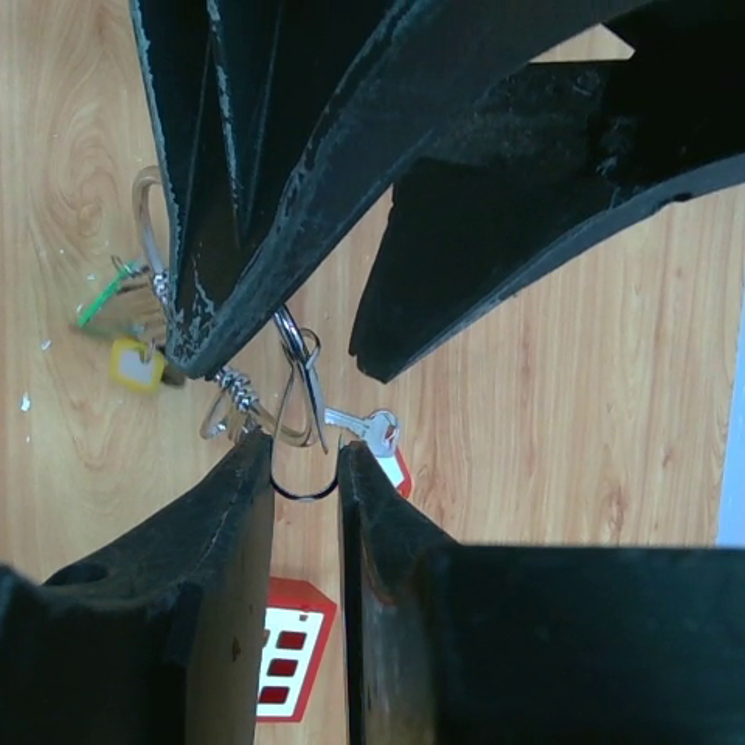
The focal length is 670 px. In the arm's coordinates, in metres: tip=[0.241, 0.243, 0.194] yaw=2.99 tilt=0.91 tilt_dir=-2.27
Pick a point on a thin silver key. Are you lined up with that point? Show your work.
Thin silver key: at (377, 427)
Spot straight below the gripper: (98, 366)
Error right in the picture ~ 0.151 m
Error up in the picture ~ -0.047 m
Picture right, in the arm's axes = (cos(yaw), sin(yaw)) = (cos(2.99), sin(2.99)) = (-0.989, 0.151)
Picture up, in the arm's axes = (-sin(yaw), cos(yaw)) = (-0.151, -0.989)
Move = error right * picture right + error up * picture up = 0.151 * (-0.989, 0.151) + (-0.047) * (-0.151, -0.989) = (-0.142, 0.069) m
Target = tip + move = (0.241, 0.243) + (-0.142, 0.069) = (0.099, 0.312) m
Length of the move = sqrt((-0.142)**2 + 0.069**2) = 0.158 m
Lined up (within 0.02 m)? 0.158 >= 0.02, so no
